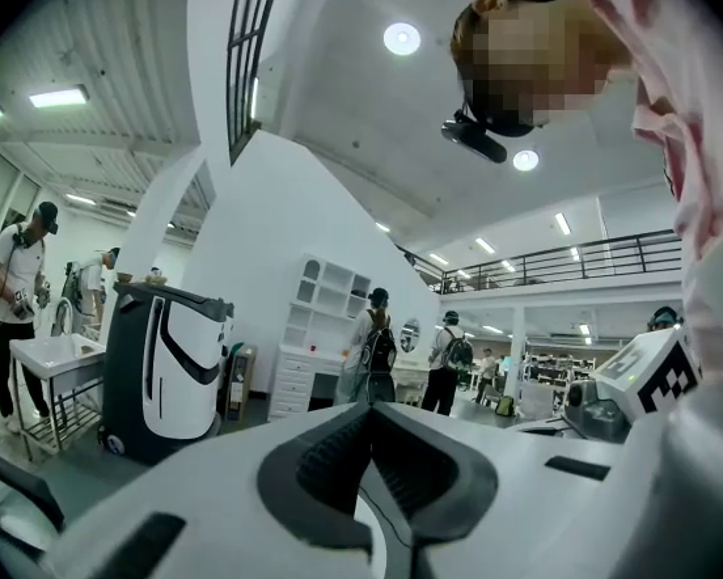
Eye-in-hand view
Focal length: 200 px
Seen from the camera, the spot at (478, 258) lies at a depth of 741 cm.
Of the pair the spot at (363, 261) and the spot at (487, 201), the one farther out is the spot at (487, 201).
By my estimate, the spot at (491, 275) is 501 cm from the camera.
The spot at (545, 367) is at a depth of 268 cm.
Of the spot at (405, 341) and the spot at (434, 232), the camera is farther from the spot at (434, 232).
The distance of the spot at (434, 232) from the spot at (363, 261) is about 539 cm.
Taking depth into account, the spot at (491, 275) and the spot at (405, 341) are 380 cm apart.
